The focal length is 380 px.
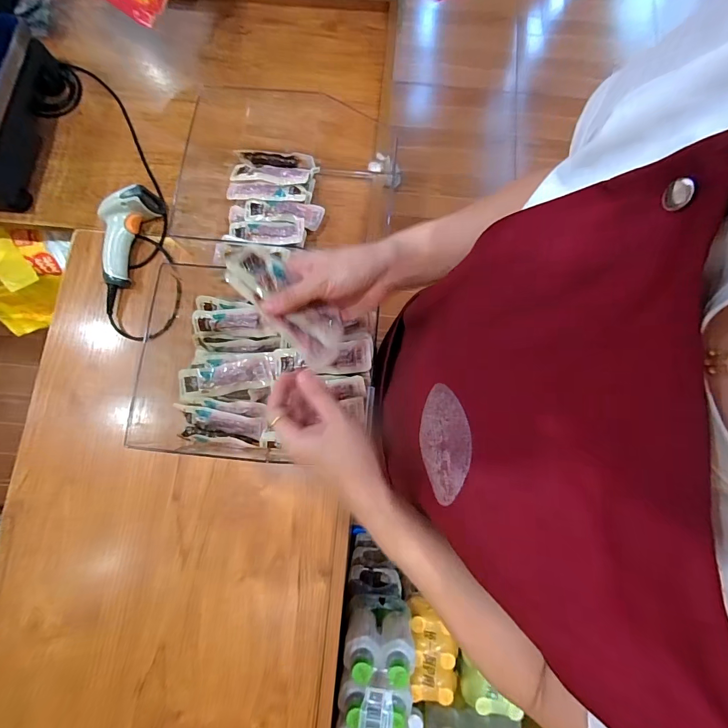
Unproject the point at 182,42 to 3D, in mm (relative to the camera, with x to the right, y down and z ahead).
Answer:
(-324, -575, 672)

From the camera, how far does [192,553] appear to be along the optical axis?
53.3 cm

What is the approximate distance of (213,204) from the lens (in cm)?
58.4

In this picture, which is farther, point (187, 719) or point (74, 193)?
point (74, 193)

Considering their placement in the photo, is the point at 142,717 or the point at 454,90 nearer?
the point at 142,717

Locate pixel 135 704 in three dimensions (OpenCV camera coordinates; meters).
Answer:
(-0.295, 0.439, 0.500)

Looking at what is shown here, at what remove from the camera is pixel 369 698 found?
0.548 meters

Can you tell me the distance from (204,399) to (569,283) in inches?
17.63

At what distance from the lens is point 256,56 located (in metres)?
0.669

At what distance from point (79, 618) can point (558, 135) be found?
6.494 feet

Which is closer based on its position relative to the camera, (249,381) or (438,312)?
(438,312)

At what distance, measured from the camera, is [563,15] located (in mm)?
1606

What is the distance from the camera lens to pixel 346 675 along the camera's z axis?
0.592 meters

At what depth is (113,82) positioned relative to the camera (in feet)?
2.151

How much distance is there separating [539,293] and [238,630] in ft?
1.899

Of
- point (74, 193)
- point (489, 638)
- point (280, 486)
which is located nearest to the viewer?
point (489, 638)

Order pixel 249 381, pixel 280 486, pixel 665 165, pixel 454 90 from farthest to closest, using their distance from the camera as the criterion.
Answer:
pixel 454 90, pixel 280 486, pixel 249 381, pixel 665 165

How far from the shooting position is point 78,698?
500 millimetres

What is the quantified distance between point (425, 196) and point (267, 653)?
1.444 metres

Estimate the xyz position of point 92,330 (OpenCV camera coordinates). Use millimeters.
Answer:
(-409, -50, 577)

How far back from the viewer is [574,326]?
0.174 meters

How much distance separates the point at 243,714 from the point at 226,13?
3.625 feet

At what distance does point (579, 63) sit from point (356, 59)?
59.37 inches
